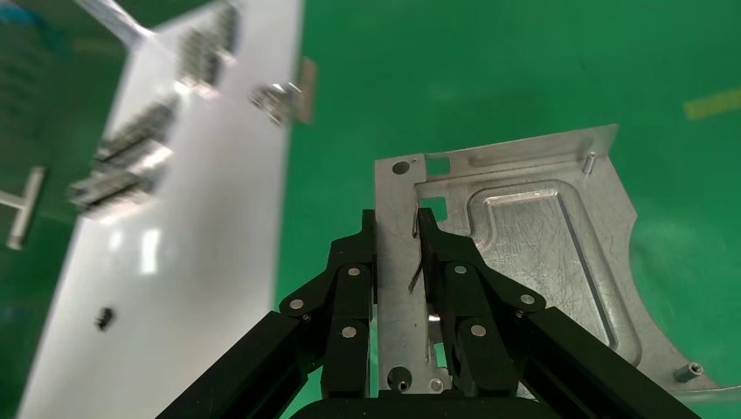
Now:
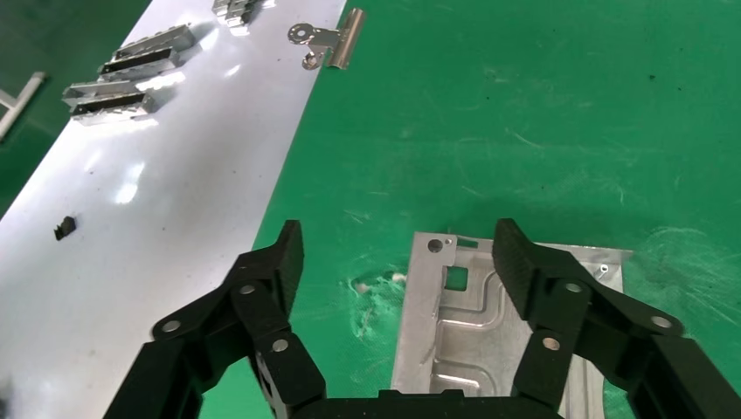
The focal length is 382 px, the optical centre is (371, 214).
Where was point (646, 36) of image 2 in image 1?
[570, 25]
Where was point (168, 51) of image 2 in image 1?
[151, 132]
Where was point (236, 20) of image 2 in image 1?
[204, 85]
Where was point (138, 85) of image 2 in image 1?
[132, 170]
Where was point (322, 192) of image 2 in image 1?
[318, 243]
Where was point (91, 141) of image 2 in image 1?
[105, 233]
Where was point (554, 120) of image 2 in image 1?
[505, 127]
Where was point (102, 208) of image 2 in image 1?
[131, 291]
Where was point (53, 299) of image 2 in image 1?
[111, 386]
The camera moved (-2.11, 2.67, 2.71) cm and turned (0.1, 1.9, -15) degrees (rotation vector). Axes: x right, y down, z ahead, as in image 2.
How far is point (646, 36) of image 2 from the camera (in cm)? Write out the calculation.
In image 1: (570, 25)
Lens distortion: small
With the camera's turn undone = (570, 25) rotated by (-0.1, -1.9, 15) degrees = (595, 84)
Shift in x = 595 − 646 = -51 px
Pixels from centre = 595 − 371 = 224 px
Depth = (focal length × move right − pixels from centre × move ahead) ÷ shift = (382 × (-2.11) − 224 × 2.71) ÷ (-51) = (-806.02 − 607.04) ÷ (-51) = -1413.06 ÷ (-51) = 27.7 cm
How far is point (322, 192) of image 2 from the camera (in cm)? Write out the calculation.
In image 1: (318, 243)
Lens distortion: small
With the camera's turn undone = (318, 243) rotated by (-0.1, -1.9, 15) degrees = (299, 227)
Shift in y = 227 − 192 = 35 px
Pixels from centre = 227 − 214 = 13 px
Depth = (focal length × move down − pixels from centre × move ahead) ÷ shift = (382 × 2.67 − 13 × 2.71) ÷ 35 = (1019.94 − 35.23) ÷ 35 = 984.71 ÷ 35 = 28.1 cm
